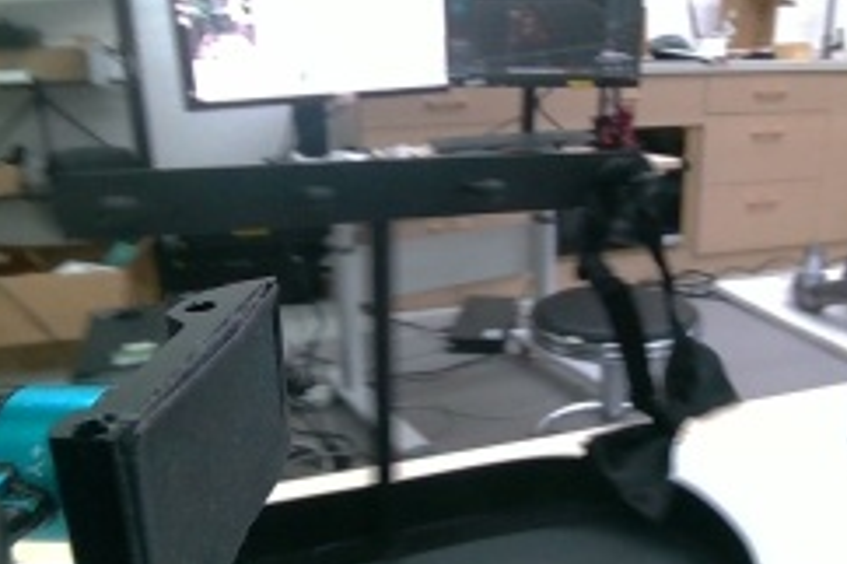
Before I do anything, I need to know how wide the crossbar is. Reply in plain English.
Probably around 24 mm.
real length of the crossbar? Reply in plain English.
About 212 mm.
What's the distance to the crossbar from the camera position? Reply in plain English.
That's 305 mm.
